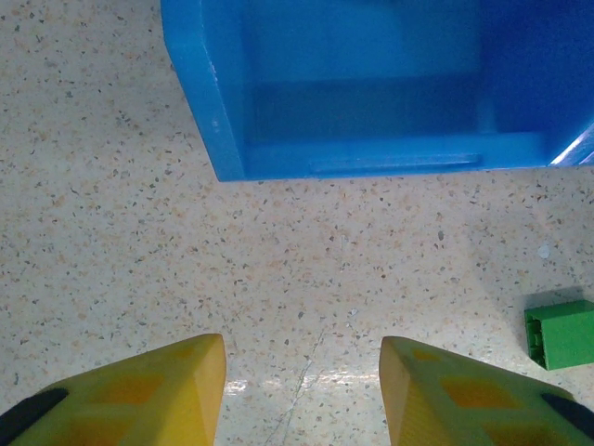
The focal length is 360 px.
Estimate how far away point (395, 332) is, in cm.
21.8
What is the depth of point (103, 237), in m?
0.210
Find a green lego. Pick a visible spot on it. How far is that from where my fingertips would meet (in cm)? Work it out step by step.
Where the fingertips would meet: at (301, 355), depth ≈ 9.3 cm
Green lego: at (562, 334), depth ≈ 20.4 cm
Ahead = object depth - fingertip depth = 20.4 - 9.3 = 11.1 cm
Right of the fingertips ≈ 15.0 cm
Down from the fingertips ≈ 3.0 cm
Total distance = sqrt(ahead^2 + right^2 + down^2) = sqrt(11.1^2 + 15.0^2 + 3.0^2) = 18.9 cm
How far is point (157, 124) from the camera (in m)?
0.203
